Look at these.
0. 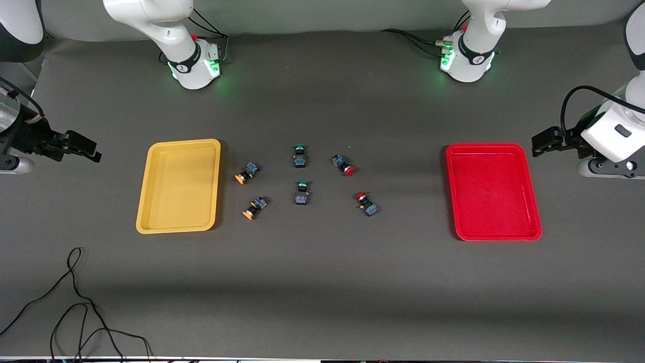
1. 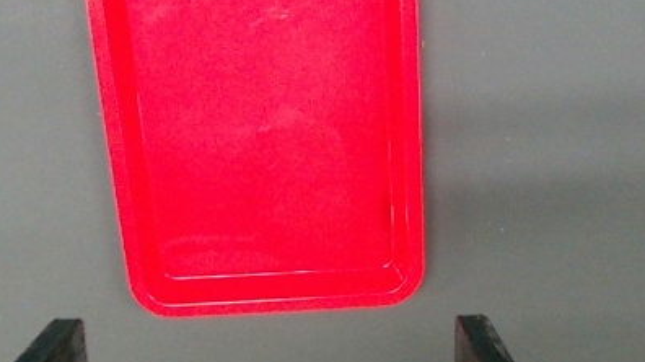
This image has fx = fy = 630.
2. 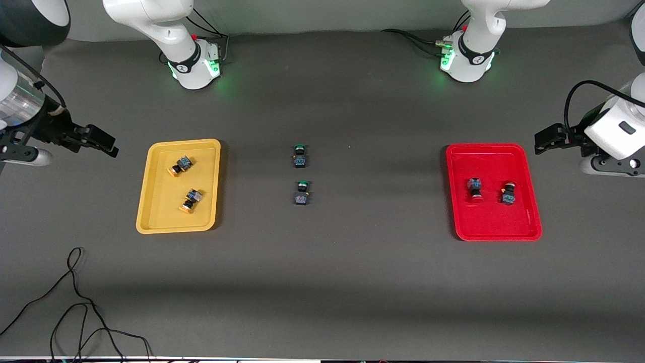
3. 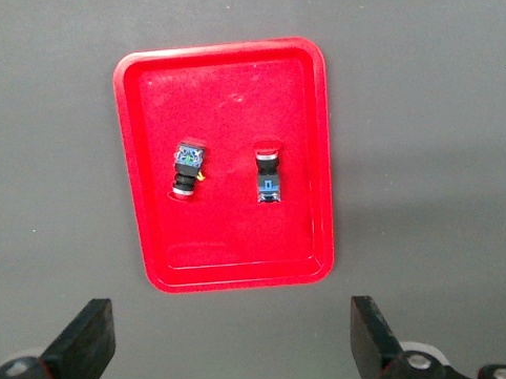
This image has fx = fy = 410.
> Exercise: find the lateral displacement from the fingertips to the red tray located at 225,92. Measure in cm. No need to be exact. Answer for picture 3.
Left by 4 centimetres.
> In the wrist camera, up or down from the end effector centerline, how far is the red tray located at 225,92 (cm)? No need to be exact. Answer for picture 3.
Up by 13 centimetres.
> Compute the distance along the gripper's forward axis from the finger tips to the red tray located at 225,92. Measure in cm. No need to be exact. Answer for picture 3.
39 centimetres.
